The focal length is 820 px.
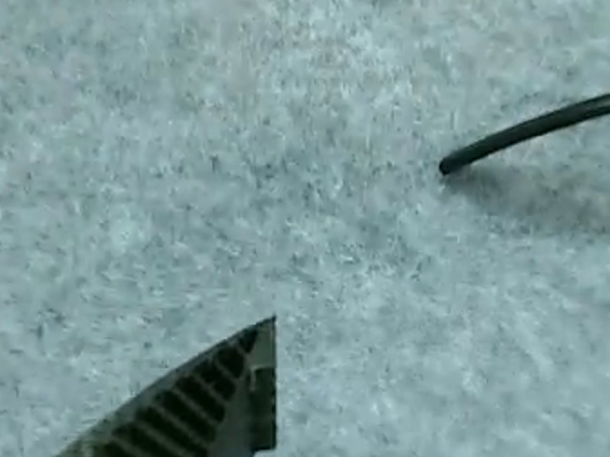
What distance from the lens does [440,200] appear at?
0.614 feet

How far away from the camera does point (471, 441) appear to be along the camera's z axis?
183 mm

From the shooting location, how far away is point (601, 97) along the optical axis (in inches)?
6.63

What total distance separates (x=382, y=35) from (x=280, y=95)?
0.091 feet

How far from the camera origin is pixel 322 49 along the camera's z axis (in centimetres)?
19.5

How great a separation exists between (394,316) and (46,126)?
101 mm

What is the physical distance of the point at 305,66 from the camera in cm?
19.6

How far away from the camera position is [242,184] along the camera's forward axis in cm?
19.8

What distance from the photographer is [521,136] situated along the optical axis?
0.18 meters

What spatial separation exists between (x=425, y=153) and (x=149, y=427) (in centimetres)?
10.5

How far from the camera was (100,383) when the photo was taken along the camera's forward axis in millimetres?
204

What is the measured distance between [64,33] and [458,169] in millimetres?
106

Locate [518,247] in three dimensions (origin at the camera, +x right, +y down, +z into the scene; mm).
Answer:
(47, 4, 183)

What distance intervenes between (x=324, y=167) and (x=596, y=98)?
6.1cm

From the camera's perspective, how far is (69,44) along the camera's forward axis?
0.691 feet

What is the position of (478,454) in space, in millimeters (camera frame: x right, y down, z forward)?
(38, 50, 182)

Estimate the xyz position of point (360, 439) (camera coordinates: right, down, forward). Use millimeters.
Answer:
(13, 48, 188)
